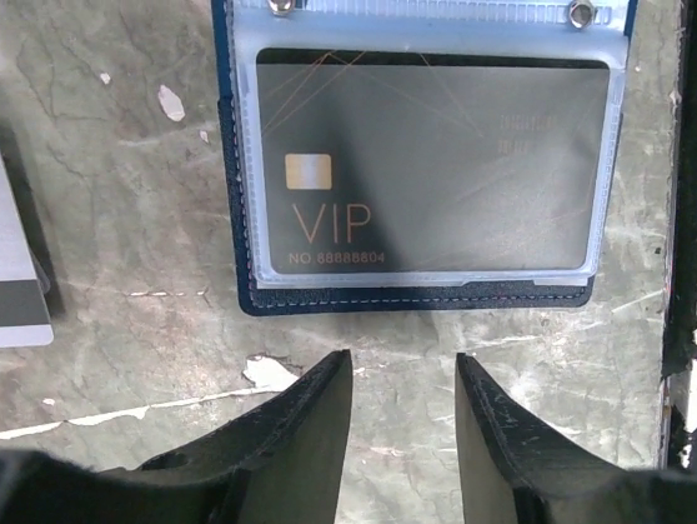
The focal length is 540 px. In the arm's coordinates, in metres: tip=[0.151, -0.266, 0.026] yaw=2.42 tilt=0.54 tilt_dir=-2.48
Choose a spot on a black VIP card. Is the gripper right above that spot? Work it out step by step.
Black VIP card: pixel (431, 149)
Going straight down, the gripper lands at: (398, 339)
Gap right in the picture ~ 0.008 m
Gap up in the picture ~ 0.058 m
Picture right, in the arm's axes = (cos(yaw), sin(yaw)) = (cos(2.42), sin(2.42)) = (-0.751, 0.661)
Picture up, in the arm's axes = (-sin(yaw), cos(yaw)) = (-0.661, -0.751)
Move = gap right * picture right + gap up * picture up = 0.008 * (-0.751, 0.661) + 0.058 * (-0.661, -0.751) = (-0.044, -0.038) m
New position = tip + move = (0.151, -0.266) + (-0.044, -0.038) = (0.107, -0.304) m
Length of the move = sqrt((-0.044)**2 + (-0.038)**2) = 0.058 m
Lined up (within 0.02 m)? 0.058 >= 0.02, so no
